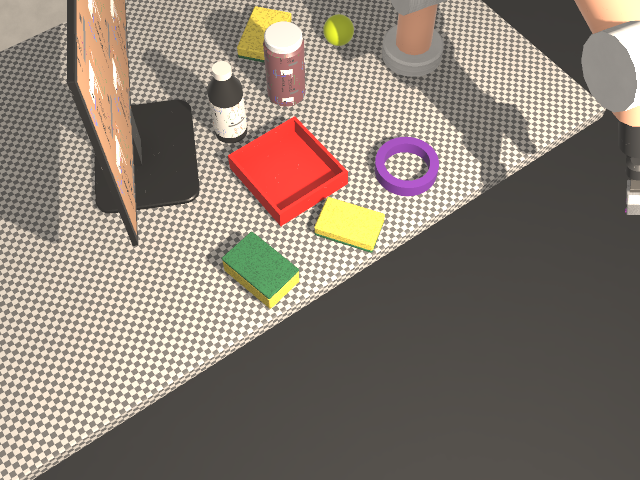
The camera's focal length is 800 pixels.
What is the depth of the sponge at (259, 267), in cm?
123.4
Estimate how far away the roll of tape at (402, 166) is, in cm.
132.1
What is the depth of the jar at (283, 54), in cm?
142.7
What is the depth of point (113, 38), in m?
1.14
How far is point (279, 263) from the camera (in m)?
1.21
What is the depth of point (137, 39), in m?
1.50
